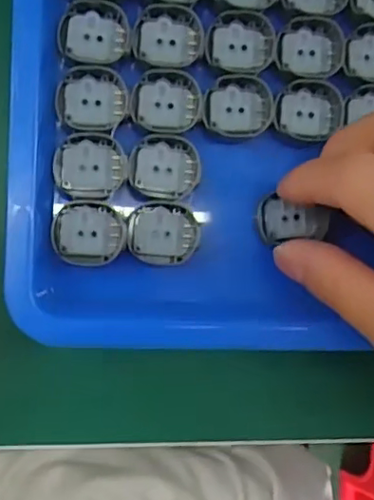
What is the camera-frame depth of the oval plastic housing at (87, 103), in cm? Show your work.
Opposite edges: (55, 99), (127, 99)
Physical size across the line of sight ≈ 2.9 cm
Size in the image = 127 - 55 = 72 px
Focal length ≈ 600 px
Depth = focal length · physical size / size in the image = 600 · 2.9 / 72 = 24.2 cm
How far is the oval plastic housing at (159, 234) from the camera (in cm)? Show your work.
Opposite edges: (127, 233), (200, 233)
Physical size across the line of sight ≈ 2.9 cm
Size in the image = 200 - 127 = 73 px
Depth = focal length · physical size / size in the image = 600 · 2.9 / 73 = 23.8 cm
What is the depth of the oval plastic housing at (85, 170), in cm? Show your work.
Opposite edges: (52, 166), (127, 166)
Physical size across the line of sight ≈ 2.9 cm
Size in the image = 127 - 52 = 75 px
Depth = focal length · physical size / size in the image = 600 · 2.9 / 75 = 23.2 cm
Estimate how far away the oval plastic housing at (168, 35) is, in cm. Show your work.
Opposite edges: (133, 35), (203, 35)
Physical size across the line of sight ≈ 2.8 cm
Size in the image = 203 - 133 = 70 px
Depth = focal length · physical size / size in the image = 600 · 2.8 / 70 = 24.0 cm
